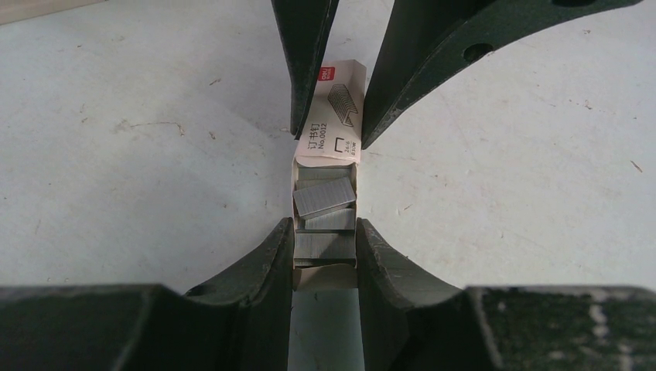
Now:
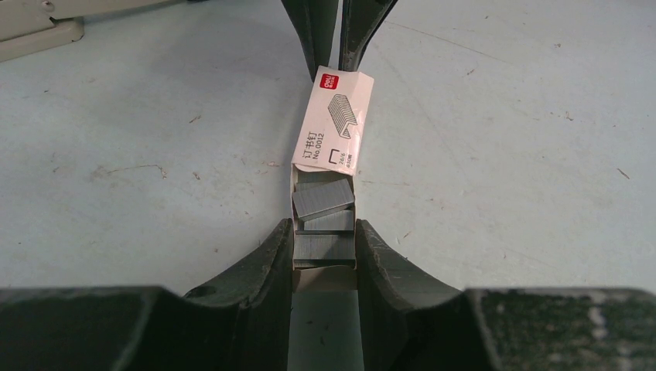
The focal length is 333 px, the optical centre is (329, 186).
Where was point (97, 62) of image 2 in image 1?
[126, 21]
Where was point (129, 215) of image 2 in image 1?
[148, 167]
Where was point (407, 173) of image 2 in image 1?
[414, 148]
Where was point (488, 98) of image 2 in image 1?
[506, 81]
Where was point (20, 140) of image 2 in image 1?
[54, 90]
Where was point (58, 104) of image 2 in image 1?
[89, 59]
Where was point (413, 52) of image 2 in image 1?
hidden
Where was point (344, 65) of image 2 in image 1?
moved
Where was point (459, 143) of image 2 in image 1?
[471, 123]
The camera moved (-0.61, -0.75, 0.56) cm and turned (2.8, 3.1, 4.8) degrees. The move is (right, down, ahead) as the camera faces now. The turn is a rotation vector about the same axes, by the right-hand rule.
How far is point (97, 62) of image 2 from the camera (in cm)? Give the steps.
Same point in image 1: (126, 21)
Lens distortion: small
Corrected for the turn = (126, 21) rotated by (-2.8, -3.1, -4.8) degrees = (92, 54)
Disparity in y = 54 - 62 = -8 px, too small to triangulate
Depth by eye ≈ 20.9 cm
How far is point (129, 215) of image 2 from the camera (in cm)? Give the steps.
Same point in image 1: (148, 167)
Lens distortion: small
Corrected for the turn = (148, 167) rotated by (-2.8, -3.1, -4.8) degrees = (124, 199)
Disparity in y = 199 - 215 = -16 px
Pixels from centre = 199 - 186 = 13 px
Depth = (focal length · move down - pixels from centre · move ahead) / disparity = (333 · (-0.75) - 13 · 0.56) / (-16) = (-249.75 - 7.28) / (-16) = -257.03 / (-16) = 16.1 cm
